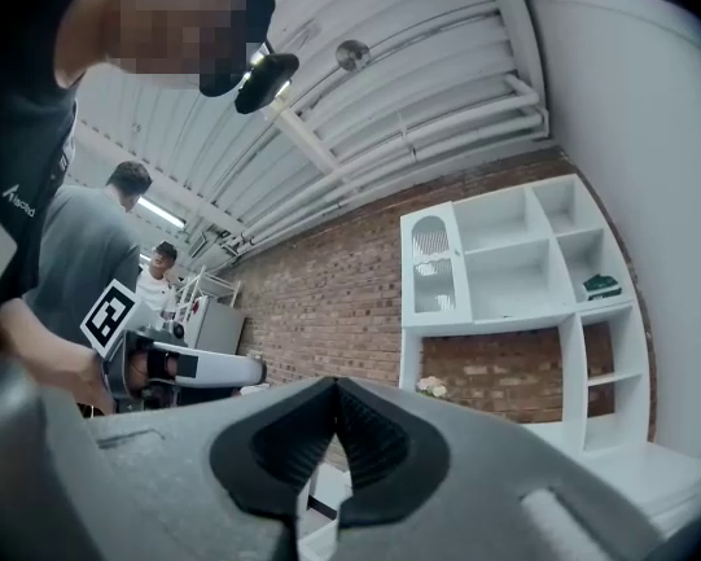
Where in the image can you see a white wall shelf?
(525, 272)

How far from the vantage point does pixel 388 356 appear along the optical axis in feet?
3.912

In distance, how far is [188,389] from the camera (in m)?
0.124

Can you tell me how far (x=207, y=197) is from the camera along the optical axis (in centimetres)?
232.1

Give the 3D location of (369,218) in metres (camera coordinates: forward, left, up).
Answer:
(1.804, -0.188, 0.590)

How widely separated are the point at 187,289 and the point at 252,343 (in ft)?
5.399

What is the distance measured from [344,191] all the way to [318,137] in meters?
0.605

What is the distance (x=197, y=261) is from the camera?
11.673 feet

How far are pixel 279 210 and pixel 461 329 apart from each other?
2.019 m

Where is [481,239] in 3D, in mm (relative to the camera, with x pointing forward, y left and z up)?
(1061, -795, 247)

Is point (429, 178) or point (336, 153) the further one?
point (336, 153)

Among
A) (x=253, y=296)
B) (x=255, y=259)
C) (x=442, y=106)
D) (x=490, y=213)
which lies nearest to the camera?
(x=490, y=213)

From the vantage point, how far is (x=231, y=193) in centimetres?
231.1

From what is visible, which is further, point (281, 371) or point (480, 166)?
point (281, 371)

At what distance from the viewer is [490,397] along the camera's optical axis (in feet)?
2.558

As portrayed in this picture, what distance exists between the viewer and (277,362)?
1.719 meters

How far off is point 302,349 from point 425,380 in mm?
1081

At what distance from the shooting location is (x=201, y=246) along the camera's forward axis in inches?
119.01
